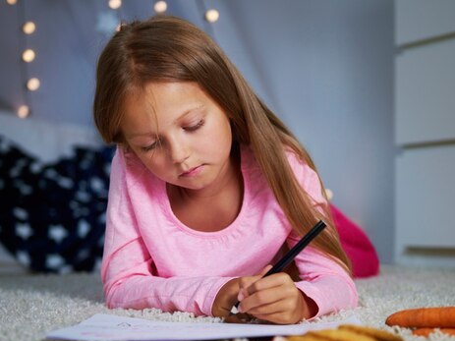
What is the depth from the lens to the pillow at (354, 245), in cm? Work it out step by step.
Edge pixels: (333, 204), (360, 278)
True span across the view: about 19.4 cm
Apparent span = sqrt((360 - 333)^2 + (278 - 204)^2) = 79 px
Focal length: about 630 px
Depth = focal length * true span / apparent span = 630 * 19.4 / 79 = 154.7 cm
